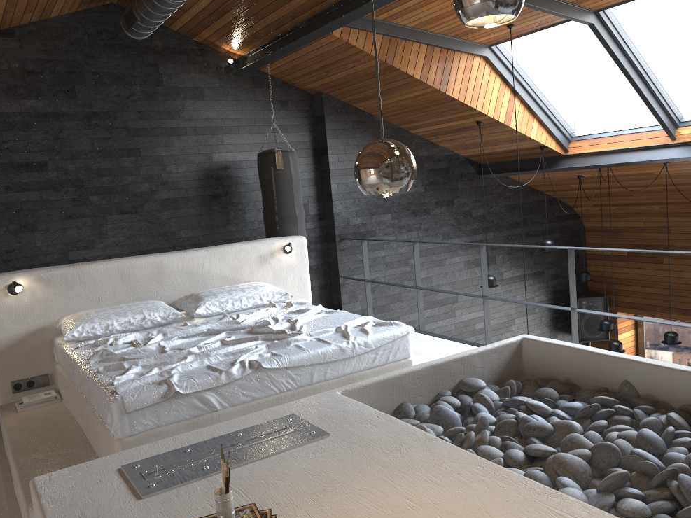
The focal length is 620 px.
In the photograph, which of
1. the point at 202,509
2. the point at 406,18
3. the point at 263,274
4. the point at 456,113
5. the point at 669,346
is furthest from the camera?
the point at 669,346

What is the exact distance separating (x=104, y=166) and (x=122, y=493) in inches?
183

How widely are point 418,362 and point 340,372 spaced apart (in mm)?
1769

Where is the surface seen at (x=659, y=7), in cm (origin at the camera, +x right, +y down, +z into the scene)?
(269, -216, 531)

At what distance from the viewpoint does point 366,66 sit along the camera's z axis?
244 inches

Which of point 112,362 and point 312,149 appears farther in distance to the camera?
point 312,149

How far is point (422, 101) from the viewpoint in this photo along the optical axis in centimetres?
678

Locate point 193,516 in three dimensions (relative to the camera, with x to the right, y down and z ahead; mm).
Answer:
(-454, 771, 1858)

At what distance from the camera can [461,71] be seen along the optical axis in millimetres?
6491

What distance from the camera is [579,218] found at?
9.79 m

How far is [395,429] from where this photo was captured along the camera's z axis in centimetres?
237

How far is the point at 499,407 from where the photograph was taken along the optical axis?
3040 mm

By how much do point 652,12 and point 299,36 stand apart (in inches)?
122

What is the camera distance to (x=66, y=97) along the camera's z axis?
19.2ft

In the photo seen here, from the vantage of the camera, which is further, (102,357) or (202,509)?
(102,357)

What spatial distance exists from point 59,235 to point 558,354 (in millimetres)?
4671

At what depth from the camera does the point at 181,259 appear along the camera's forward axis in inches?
198

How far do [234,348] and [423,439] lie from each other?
5.37 feet

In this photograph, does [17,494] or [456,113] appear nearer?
[17,494]

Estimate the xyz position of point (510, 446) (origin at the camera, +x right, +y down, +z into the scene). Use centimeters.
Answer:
(66, 75, 249)

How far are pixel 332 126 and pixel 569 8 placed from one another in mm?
2897

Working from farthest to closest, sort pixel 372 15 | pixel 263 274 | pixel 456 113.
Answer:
pixel 456 113, pixel 263 274, pixel 372 15

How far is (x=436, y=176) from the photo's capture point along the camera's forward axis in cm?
817
